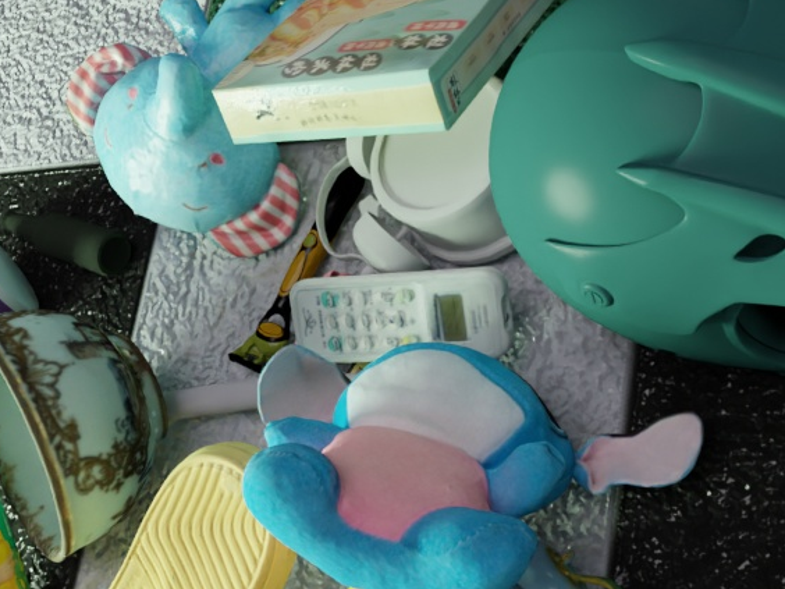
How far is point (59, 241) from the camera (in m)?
0.899
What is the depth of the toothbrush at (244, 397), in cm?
75.8
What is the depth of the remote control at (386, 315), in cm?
71.8
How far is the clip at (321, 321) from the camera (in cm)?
77.5
